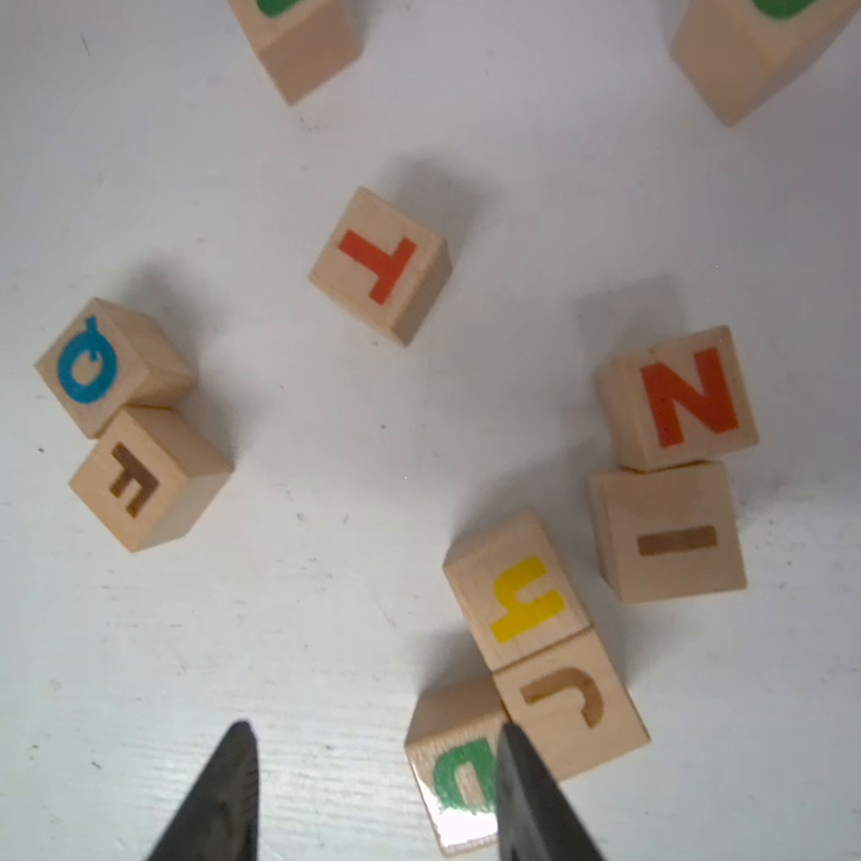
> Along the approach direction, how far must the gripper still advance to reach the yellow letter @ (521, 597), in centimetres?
5.5
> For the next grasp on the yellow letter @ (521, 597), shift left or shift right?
right
